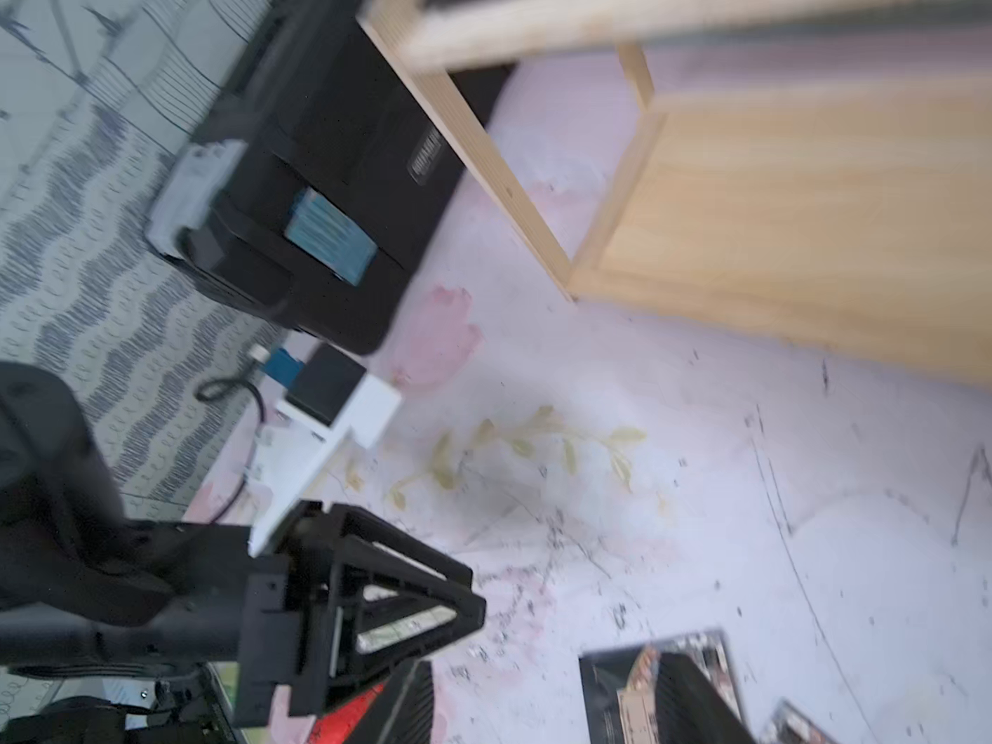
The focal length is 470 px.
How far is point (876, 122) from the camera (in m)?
0.299
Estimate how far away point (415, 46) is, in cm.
21.6
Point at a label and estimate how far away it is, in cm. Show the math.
Location: (323, 232)
Endpoints: (315, 257), (345, 215)
Apparent span = √((345 - 315)² + (257 - 215)²) = 52 px
Real span ≈ 4.5 cm
Depth = focal length · real span / apparent span = 470 · 4.5 / 52 = 40.7 cm
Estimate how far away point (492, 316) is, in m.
0.440
